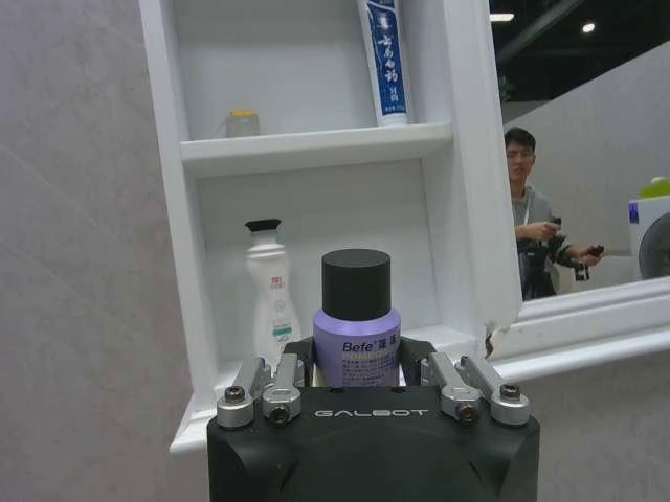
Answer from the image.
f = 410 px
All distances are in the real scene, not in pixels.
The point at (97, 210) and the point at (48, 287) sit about 9 cm from each other.
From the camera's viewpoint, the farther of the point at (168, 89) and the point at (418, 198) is the point at (418, 198).
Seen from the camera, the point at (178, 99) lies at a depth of 39 cm.
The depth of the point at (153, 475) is 45 cm.
